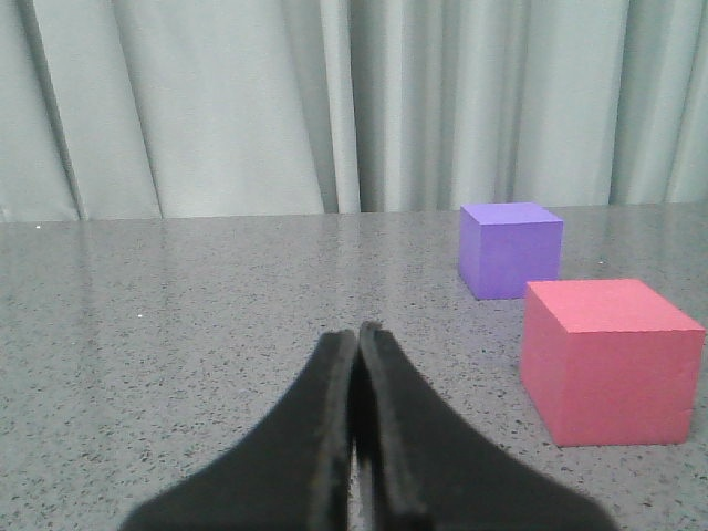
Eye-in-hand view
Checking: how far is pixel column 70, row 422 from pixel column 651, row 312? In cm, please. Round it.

29 cm

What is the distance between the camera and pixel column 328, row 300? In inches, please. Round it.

16 in

